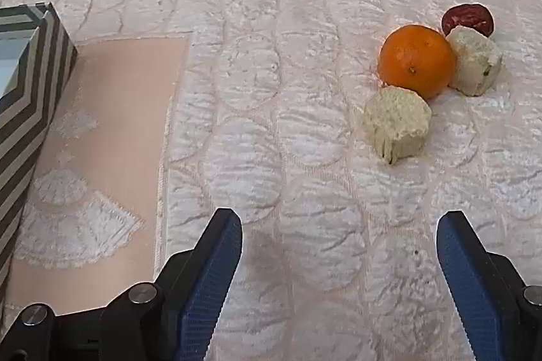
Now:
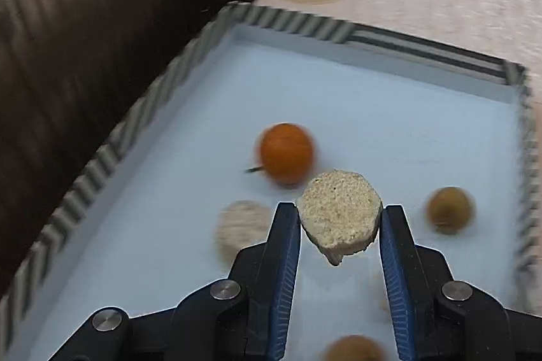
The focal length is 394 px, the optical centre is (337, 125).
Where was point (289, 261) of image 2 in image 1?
on the gripper
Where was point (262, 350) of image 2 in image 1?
on the gripper
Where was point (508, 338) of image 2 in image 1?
on the gripper
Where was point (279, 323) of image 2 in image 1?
on the gripper
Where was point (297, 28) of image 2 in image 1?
out of view
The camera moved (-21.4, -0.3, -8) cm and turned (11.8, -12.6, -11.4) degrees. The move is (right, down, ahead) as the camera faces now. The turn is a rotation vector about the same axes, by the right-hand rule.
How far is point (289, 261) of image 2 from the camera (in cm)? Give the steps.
Match in image 1: it moves with the camera, so can't triangulate
Estimated depth: about 9.4 cm
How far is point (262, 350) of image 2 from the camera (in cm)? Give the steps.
Match in image 1: it moves with the camera, so can't triangulate
Estimated depth: about 6.4 cm
